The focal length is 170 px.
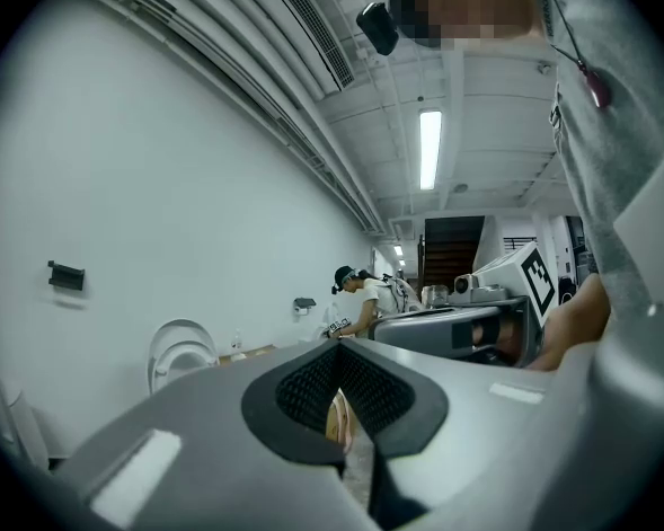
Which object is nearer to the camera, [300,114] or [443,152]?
[300,114]

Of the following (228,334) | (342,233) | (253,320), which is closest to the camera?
(228,334)

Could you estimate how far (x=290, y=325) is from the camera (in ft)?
5.013

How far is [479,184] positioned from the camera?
1764 millimetres

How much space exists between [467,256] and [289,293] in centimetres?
368.8

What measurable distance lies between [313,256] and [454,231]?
281.7 cm

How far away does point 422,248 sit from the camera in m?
3.484

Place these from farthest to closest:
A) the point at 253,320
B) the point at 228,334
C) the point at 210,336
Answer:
the point at 253,320 > the point at 228,334 > the point at 210,336

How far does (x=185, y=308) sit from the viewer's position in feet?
2.587

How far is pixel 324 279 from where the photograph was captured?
6.675 feet

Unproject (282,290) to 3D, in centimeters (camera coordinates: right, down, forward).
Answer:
(-43.9, 22.1, 146.7)

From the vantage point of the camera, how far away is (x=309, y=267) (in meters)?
1.790

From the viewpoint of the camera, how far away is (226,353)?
98.1 cm

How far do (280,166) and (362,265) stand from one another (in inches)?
89.21

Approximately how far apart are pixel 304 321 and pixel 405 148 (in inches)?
79.17

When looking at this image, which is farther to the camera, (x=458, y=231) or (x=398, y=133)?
(x=458, y=231)

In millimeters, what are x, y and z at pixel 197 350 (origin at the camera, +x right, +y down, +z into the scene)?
(-635, 406, 641)

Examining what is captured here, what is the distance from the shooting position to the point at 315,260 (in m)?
1.876

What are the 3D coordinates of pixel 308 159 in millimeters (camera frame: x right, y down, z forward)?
(-251, -1095, 1563)

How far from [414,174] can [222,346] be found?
262.0cm

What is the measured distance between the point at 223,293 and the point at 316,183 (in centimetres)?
155.0

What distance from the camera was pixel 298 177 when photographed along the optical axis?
63.12 inches
